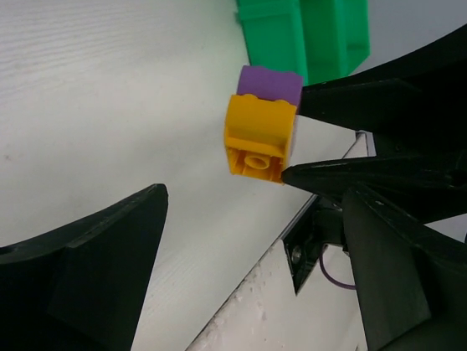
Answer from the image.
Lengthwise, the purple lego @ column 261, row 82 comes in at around three centimetres.
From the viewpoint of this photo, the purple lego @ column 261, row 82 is sixteen centimetres away.
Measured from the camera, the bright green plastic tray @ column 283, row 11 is thirty-four centimetres away.
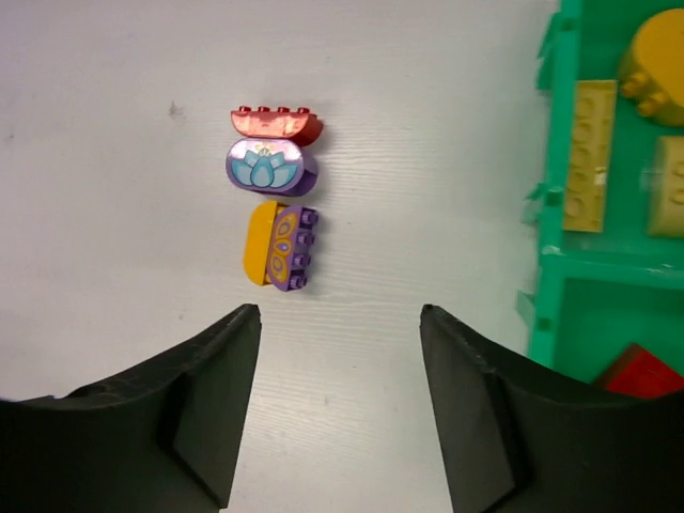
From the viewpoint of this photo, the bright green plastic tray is twenty-seven centimetres away.
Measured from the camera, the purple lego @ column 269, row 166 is thirty centimetres away.
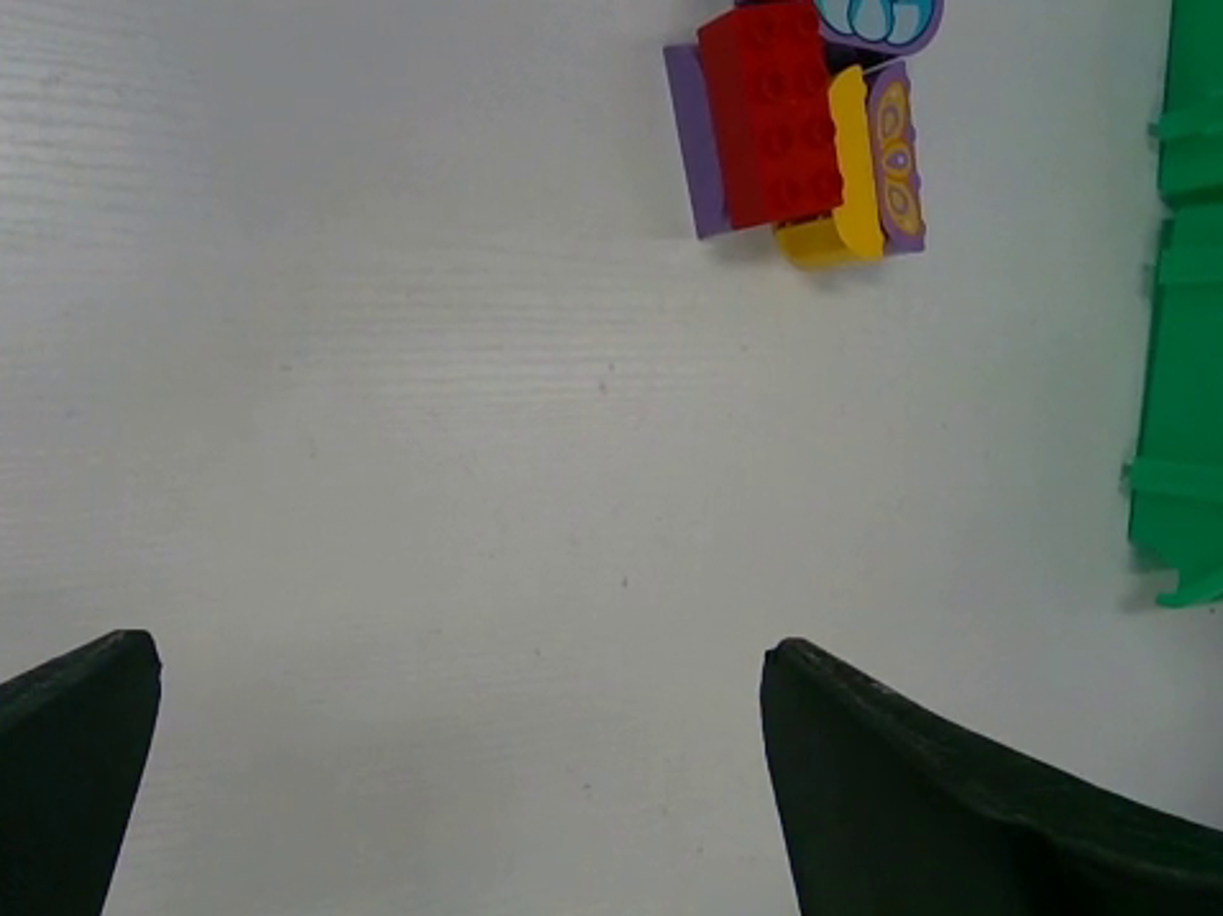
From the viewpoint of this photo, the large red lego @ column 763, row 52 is thirty centimetres away.
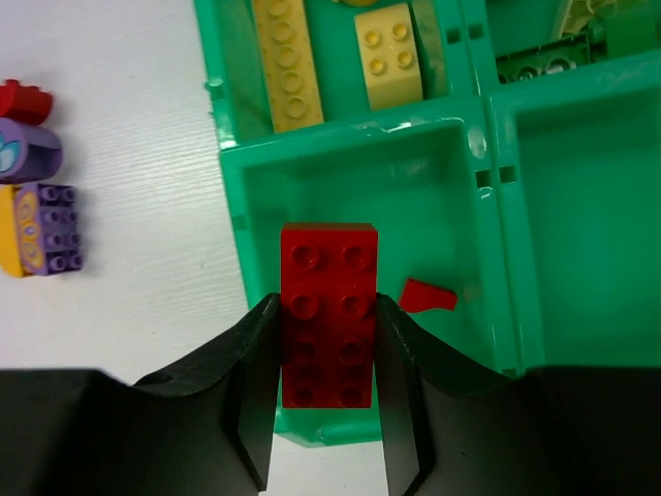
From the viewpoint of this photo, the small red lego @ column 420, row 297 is twenty-five centimetres away.
